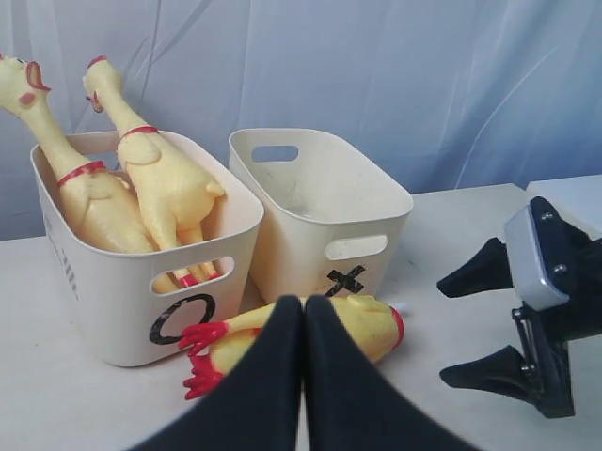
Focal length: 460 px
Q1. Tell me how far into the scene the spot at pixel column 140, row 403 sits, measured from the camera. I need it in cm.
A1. The z-distance from the camera to the spot at pixel column 140, row 403 is 41.6 cm.

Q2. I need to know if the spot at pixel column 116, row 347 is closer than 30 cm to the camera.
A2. No

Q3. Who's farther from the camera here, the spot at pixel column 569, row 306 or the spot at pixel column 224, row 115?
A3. Of the spot at pixel column 569, row 306 and the spot at pixel column 224, row 115, the one farther from the camera is the spot at pixel column 224, row 115.

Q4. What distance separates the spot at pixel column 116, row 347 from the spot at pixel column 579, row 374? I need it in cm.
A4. The actual distance between the spot at pixel column 116, row 347 and the spot at pixel column 579, row 374 is close to 51.8 cm.

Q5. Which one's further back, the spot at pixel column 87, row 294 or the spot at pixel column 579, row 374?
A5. Seen from the camera, of the spot at pixel column 87, row 294 and the spot at pixel column 579, row 374 the further one is the spot at pixel column 579, row 374.

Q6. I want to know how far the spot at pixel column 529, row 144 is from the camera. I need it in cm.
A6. The estimated depth of the spot at pixel column 529, row 144 from the camera is 115.4 cm.

